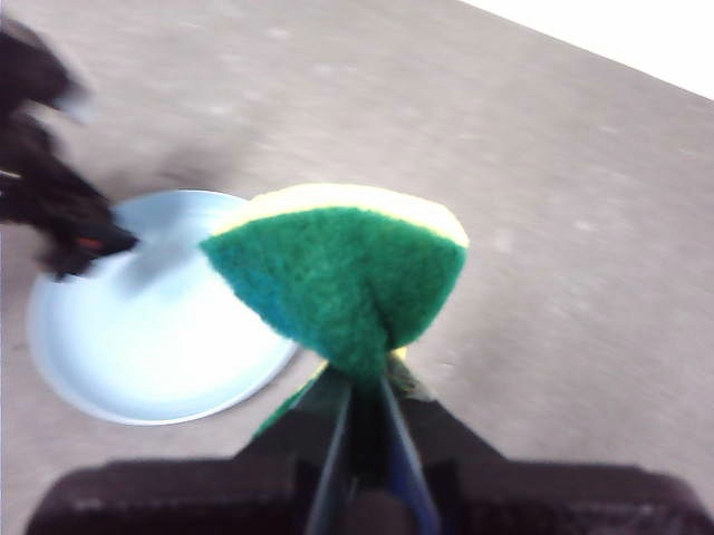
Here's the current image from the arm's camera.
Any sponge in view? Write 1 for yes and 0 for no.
1

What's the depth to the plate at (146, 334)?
38.7 cm.

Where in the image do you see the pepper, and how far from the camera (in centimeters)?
Not visible.

